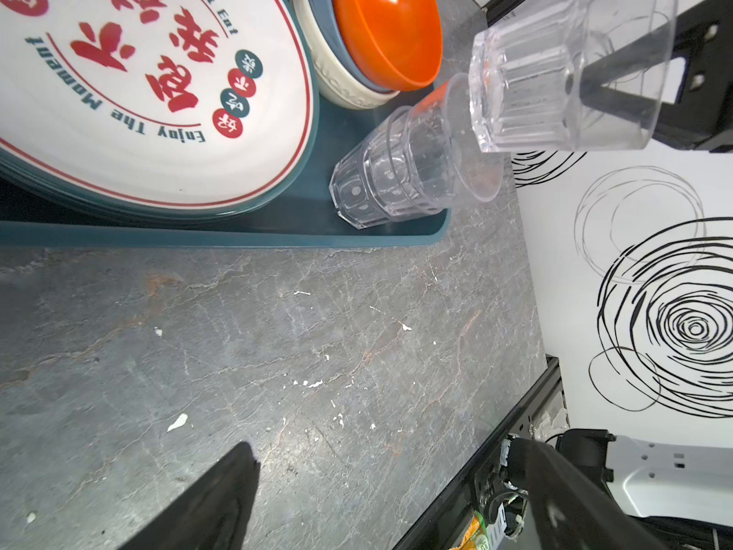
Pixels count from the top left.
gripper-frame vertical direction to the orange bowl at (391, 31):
up
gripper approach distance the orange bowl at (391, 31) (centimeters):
28
